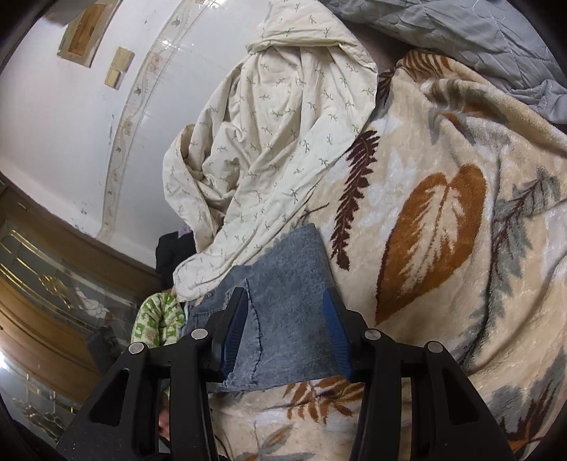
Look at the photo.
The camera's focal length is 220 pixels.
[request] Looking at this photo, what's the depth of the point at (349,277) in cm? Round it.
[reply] 23 cm
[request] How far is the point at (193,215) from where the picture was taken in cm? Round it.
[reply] 52 cm
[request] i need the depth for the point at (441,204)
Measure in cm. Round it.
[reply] 17 cm
